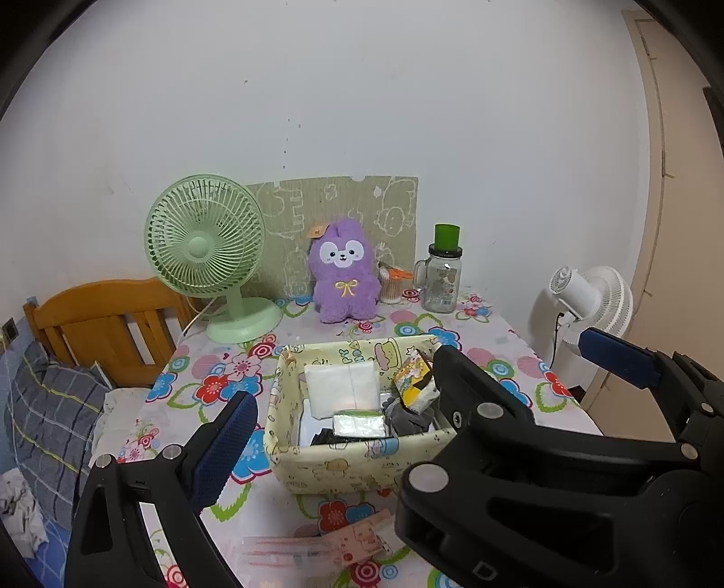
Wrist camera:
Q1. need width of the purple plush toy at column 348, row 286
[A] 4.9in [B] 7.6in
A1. A

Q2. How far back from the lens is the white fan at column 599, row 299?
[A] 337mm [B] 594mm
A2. B

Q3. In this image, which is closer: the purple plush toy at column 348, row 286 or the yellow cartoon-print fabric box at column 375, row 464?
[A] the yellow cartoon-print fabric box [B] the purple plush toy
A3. A

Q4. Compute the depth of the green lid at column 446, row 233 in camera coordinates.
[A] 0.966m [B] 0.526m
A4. B

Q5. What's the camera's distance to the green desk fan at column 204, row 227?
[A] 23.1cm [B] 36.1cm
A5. B

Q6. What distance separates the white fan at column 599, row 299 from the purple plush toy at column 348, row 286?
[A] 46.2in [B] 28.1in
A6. B

